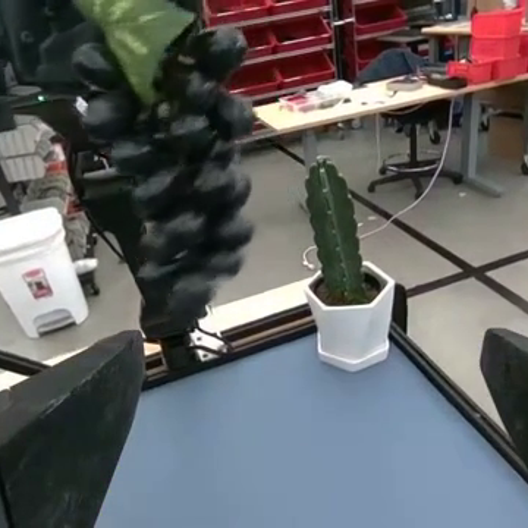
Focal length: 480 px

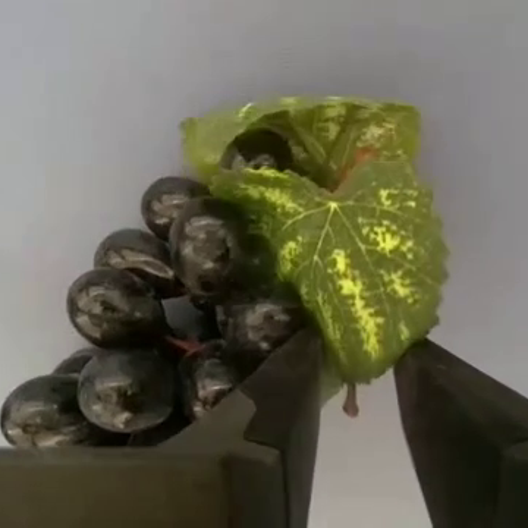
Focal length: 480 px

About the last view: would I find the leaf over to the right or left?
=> right
